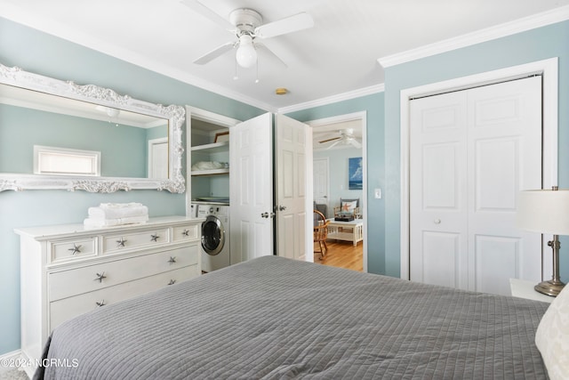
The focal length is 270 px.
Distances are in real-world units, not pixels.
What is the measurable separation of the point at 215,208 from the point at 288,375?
10.7 ft

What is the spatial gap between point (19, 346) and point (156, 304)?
167 centimetres

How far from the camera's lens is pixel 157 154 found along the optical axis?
2.60m

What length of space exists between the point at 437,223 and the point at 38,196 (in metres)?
3.21

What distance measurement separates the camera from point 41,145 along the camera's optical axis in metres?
1.93

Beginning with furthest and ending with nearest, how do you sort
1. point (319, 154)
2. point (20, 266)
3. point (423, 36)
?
point (319, 154)
point (423, 36)
point (20, 266)

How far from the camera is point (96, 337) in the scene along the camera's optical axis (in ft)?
2.79

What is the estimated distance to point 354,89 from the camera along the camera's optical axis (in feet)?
11.1

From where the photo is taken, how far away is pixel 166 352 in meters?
0.76

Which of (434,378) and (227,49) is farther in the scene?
(227,49)

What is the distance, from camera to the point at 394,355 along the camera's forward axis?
0.76 metres

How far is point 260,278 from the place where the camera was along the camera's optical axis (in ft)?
4.72

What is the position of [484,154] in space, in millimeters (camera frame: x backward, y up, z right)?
(-2207, 295, 1663)

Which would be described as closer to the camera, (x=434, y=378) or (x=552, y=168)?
(x=434, y=378)

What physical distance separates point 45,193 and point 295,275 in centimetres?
192

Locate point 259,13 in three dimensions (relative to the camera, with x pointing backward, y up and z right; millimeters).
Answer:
(-1858, 1229, -177)

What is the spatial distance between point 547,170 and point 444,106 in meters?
0.90

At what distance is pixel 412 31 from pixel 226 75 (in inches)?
72.1

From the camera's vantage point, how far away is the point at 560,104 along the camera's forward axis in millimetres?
1931

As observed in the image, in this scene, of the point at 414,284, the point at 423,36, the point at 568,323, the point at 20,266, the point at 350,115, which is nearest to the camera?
the point at 568,323

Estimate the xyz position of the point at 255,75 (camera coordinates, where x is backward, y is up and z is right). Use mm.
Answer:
(-2902, 1251, -315)

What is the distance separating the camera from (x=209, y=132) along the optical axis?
16.0 feet

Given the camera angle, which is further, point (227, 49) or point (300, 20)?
point (227, 49)
